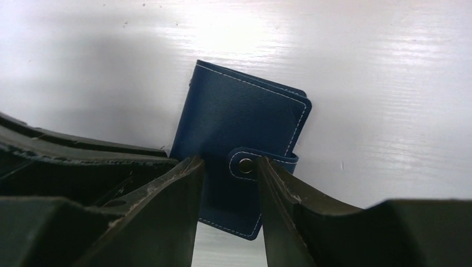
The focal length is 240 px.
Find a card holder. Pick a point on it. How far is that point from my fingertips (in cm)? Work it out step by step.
Where the fingertips would meet: pixel (230, 162), depth ≈ 14.9 cm
Card holder: pixel (245, 113), depth ≈ 15.3 cm
Ahead = object depth - fingertip depth = 15.3 - 14.9 = 0.4 cm
Right of the fingertips ≈ 1.0 cm
Down from the fingertips ≈ -3.0 cm
Total distance = sqrt(ahead^2 + right^2 + down^2) = sqrt(0.4^2 + 1.0^2 + (-3.0)^2) = 3.2 cm
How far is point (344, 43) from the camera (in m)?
0.154
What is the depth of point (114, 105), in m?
0.178
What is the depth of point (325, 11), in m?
0.152
